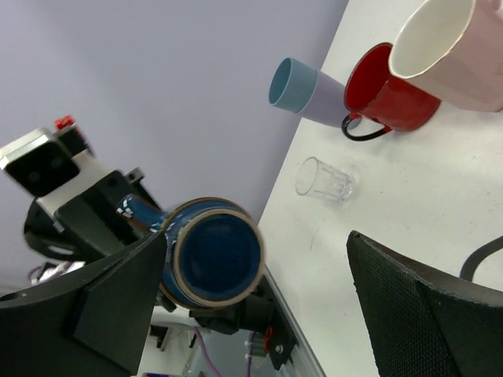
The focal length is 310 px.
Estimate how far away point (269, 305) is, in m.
0.574
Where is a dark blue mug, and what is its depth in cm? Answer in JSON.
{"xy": [215, 255], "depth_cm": 16.0}
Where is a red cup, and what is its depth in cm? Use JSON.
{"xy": [411, 105], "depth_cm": 36.5}
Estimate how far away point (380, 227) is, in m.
0.407
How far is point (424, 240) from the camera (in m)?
0.340
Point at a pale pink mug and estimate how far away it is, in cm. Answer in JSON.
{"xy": [465, 35], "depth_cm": 23.1}
